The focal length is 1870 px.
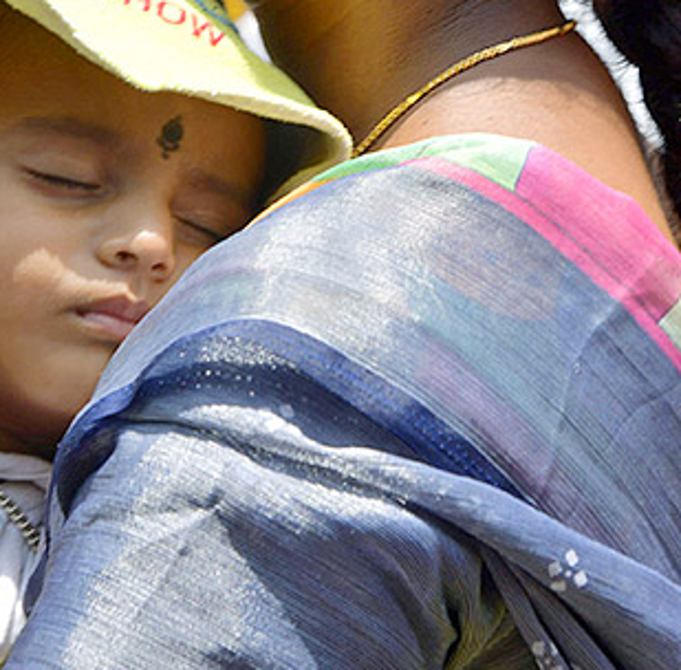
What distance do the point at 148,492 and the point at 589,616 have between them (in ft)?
0.95

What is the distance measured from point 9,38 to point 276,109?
0.82 feet

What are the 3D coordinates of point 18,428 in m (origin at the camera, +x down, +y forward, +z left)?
(0.08, 1.54, 0.27)

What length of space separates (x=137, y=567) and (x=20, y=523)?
358 millimetres

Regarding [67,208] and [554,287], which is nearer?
[554,287]

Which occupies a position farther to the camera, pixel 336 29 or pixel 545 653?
pixel 336 29

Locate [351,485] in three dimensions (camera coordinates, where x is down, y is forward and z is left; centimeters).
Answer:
(9, 116, -1)

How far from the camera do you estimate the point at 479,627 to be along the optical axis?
48.1 inches

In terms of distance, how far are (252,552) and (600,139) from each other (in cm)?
46

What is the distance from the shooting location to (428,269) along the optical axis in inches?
48.2

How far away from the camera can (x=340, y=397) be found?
117 centimetres

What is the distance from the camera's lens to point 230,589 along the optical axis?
3.76 ft

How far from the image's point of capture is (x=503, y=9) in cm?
151

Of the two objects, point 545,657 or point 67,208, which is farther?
point 67,208

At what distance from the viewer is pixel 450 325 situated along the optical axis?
1208mm

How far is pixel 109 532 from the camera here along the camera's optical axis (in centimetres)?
118

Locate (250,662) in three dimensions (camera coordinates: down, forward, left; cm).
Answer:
(20, 114, 5)

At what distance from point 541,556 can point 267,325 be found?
22 centimetres

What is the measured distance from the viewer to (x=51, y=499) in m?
1.29

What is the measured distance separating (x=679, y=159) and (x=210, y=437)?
24.9 inches

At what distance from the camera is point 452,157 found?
129 cm
